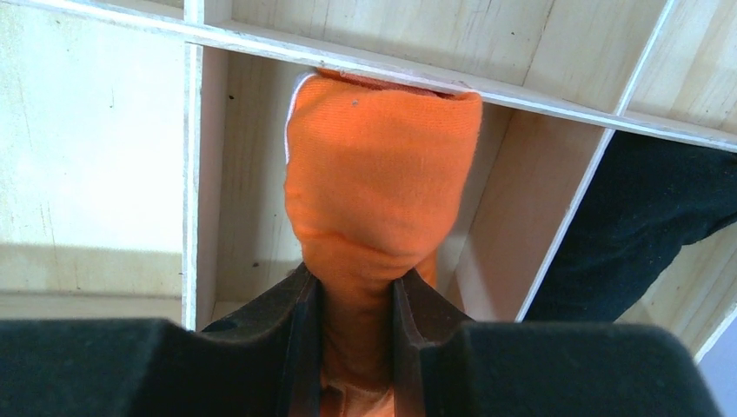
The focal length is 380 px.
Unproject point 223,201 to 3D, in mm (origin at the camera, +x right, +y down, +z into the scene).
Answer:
(-56, -2, 140)

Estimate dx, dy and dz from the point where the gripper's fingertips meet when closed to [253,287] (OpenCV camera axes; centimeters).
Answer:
(-4.6, 1.6, 1.1)

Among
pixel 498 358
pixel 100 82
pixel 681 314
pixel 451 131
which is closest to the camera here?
pixel 498 358

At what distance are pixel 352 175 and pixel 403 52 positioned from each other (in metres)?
0.063

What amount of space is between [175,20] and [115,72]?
0.191ft

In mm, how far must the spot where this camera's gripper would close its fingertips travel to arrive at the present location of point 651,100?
140

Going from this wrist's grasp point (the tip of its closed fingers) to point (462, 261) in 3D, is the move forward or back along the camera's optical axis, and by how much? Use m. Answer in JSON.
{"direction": "forward", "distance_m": 0.025}

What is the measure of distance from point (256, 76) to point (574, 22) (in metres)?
0.106

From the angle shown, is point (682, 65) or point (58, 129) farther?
point (682, 65)

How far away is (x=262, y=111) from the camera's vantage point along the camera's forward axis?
12.9 centimetres

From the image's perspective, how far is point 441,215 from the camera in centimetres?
9.8

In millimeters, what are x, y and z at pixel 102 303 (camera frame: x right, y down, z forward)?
(-106, 38, 145)

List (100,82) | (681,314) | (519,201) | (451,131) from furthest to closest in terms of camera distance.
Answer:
(681,314)
(519,201)
(100,82)
(451,131)

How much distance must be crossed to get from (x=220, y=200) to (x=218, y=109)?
42mm

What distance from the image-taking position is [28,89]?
0.112 meters

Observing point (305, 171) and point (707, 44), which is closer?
point (305, 171)

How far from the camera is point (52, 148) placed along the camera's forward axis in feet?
0.395

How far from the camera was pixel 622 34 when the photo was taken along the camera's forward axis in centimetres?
10.5

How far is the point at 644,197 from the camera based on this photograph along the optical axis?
0.381 feet

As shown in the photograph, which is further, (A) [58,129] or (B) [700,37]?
(B) [700,37]

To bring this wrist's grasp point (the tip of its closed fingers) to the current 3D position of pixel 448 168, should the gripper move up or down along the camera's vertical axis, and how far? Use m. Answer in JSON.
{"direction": "up", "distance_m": 0.028}

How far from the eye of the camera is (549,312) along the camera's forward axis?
0.141 metres

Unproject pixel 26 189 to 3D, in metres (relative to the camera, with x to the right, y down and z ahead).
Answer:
(-0.116, -0.006, 0.124)

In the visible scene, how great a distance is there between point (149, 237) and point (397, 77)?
113 mm

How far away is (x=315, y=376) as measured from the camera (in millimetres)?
102

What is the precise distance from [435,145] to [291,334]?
0.051m

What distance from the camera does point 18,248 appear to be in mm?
132
